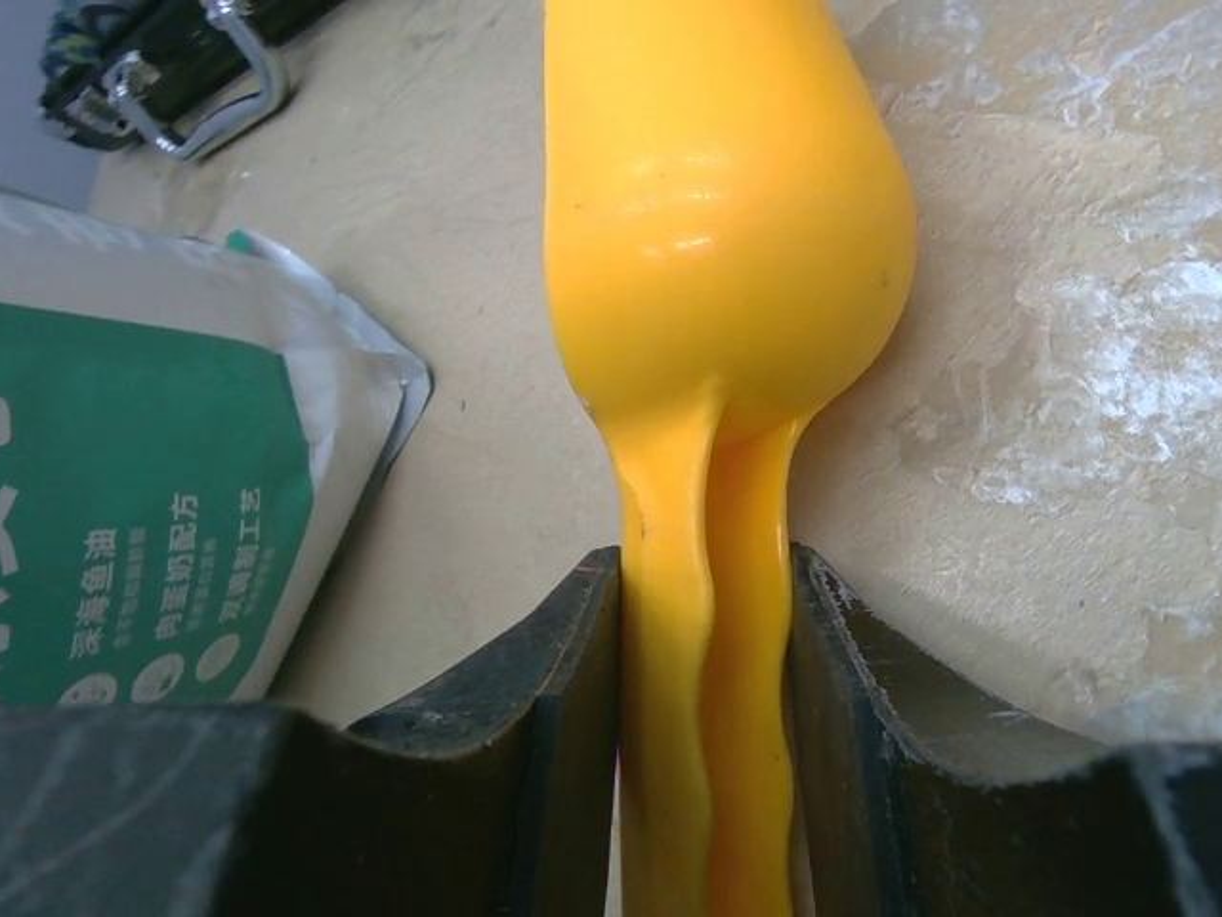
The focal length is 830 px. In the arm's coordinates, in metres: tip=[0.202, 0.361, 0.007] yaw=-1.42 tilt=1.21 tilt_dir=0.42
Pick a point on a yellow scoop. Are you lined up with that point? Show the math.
Yellow scoop: at (728, 186)
Where the gripper would land if lowered straight down: (707, 616)
Error right in the image ≈ 0.035 m
Error up in the image ≈ 0.047 m
Image right, in the arm's axes = (cos(yaw), sin(yaw)) = (cos(-1.42), sin(-1.42)) = (0.150, -0.989)
Image up, in the arm's axes = (-sin(yaw), cos(yaw)) = (0.989, 0.150)
Move = error right × image right + error up × image up = 0.035 × (0.150, -0.989) + 0.047 × (0.989, 0.150) = (0.052, -0.028) m
Target = tip + move = (0.202, 0.361) + (0.052, -0.028) = (0.254, 0.333) m
Distance to move = √(0.052² + (-0.028)²) = 0.059 m
Lined up (within 0.02 m)? 0.059 ≥ 0.02, so no
